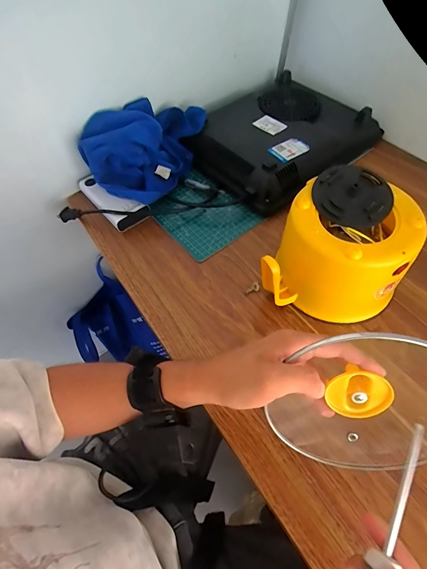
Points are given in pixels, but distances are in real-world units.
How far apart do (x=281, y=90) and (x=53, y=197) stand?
20.61 inches

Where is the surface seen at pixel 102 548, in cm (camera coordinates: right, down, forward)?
(-9.8, 23.3, 27.4)

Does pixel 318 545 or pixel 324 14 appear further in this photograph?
pixel 324 14

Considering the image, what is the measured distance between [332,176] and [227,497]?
851 millimetres

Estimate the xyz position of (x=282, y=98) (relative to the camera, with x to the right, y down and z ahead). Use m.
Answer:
(0.144, -0.390, 0.652)

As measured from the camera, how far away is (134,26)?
0.428 meters

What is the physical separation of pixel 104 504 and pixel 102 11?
1.759 feet

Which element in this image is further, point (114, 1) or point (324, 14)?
point (324, 14)

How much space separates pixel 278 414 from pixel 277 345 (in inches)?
5.69

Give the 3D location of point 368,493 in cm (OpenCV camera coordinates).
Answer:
(15.9, 21.4, 32.0)

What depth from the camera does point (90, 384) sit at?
0.302 meters

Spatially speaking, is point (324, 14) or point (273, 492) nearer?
point (273, 492)

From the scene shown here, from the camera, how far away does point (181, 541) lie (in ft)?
1.320

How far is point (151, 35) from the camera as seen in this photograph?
479mm

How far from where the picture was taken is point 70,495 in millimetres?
314

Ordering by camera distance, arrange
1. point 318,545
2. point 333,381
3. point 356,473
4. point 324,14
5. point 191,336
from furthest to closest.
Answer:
point 324,14 > point 191,336 > point 356,473 > point 318,545 > point 333,381

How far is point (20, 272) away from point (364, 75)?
37.16 inches

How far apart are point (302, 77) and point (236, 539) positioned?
0.941 meters

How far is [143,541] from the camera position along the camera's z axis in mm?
324

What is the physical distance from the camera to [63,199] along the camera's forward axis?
597mm

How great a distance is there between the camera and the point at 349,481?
1.073 feet

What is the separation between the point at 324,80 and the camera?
757 mm

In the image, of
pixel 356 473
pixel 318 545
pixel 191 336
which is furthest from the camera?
pixel 191 336
